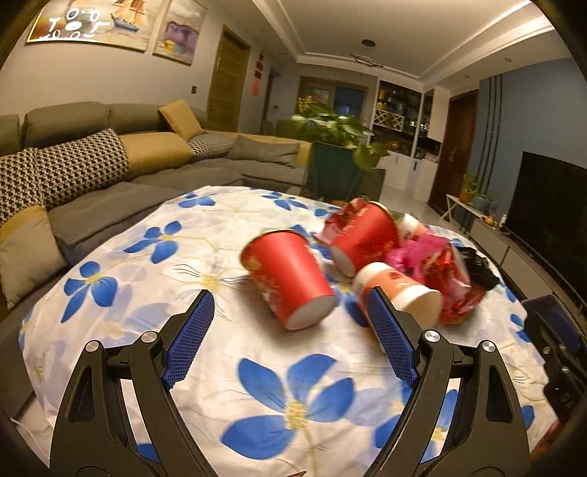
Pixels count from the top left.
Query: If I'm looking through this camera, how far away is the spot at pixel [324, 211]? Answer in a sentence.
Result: I'd estimate 49 cm.
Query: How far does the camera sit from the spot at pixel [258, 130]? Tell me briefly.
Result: 413 cm or so.
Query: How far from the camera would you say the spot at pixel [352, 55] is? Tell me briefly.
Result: 271 cm or so.
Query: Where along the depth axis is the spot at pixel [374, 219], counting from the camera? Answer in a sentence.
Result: The spot at pixel [374, 219] sits about 26 cm away.
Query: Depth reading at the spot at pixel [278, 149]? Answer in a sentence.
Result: It's roughly 199 cm from the lens.
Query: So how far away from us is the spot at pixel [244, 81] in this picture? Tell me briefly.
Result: Roughly 289 cm from the viewpoint.
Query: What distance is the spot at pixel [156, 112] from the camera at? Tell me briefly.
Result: Estimated at 132 cm.
